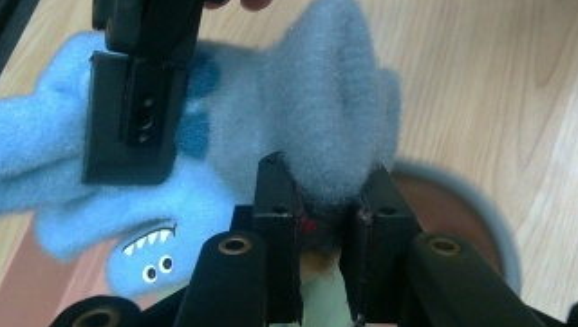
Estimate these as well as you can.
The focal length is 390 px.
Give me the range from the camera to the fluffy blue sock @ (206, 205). 103mm.
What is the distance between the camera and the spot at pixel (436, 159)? 227mm.
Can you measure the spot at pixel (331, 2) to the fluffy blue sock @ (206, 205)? 58mm.
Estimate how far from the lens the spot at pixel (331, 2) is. 88mm.
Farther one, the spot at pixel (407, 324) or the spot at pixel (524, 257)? The spot at pixel (524, 257).
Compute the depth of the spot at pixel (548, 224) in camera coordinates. 198mm.
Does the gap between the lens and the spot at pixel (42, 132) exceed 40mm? Yep.
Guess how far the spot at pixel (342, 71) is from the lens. 90mm.
